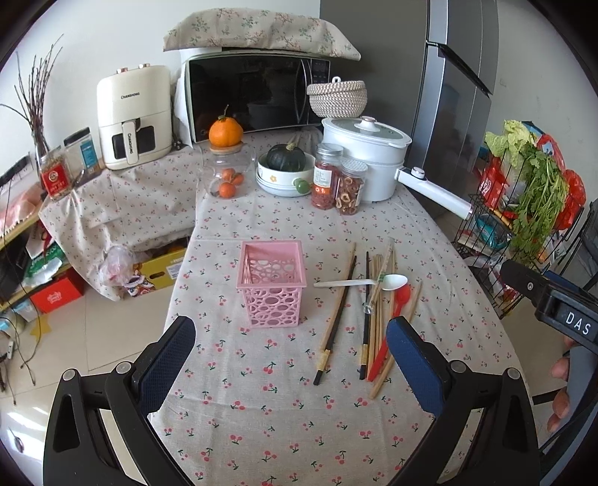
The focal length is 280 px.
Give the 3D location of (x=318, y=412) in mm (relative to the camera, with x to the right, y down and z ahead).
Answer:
(32, 193, 228)

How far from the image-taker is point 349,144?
0.462 meters

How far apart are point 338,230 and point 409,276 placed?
17.7 centimetres

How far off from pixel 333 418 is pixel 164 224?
2.214 feet

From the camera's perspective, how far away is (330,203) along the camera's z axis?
0.534m

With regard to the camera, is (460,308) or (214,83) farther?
(214,83)

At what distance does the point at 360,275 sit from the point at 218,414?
1.041 ft

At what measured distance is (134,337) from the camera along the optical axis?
1.883 ft

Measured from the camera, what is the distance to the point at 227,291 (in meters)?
0.359

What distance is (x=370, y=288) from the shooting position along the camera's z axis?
36.5 cm

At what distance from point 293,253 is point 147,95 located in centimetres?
58.3

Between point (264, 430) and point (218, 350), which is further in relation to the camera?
point (218, 350)

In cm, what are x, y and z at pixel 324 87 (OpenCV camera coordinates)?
(8.3, -42.3, 47.4)

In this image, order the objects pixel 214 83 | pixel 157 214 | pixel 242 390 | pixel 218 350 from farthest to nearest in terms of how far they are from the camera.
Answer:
pixel 157 214 > pixel 214 83 > pixel 218 350 > pixel 242 390

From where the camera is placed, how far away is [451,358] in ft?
0.870

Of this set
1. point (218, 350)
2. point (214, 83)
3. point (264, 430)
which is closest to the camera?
point (264, 430)

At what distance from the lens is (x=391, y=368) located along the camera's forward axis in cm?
26.8

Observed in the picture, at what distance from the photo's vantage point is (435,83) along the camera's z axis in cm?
45.2

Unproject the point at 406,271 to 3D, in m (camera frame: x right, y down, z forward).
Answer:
(0.222, 0.037, 0.405)

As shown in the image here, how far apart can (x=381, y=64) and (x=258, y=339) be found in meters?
0.908

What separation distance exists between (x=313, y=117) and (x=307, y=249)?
1.680ft

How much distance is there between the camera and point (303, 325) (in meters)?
0.323

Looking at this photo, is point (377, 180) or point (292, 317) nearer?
point (292, 317)
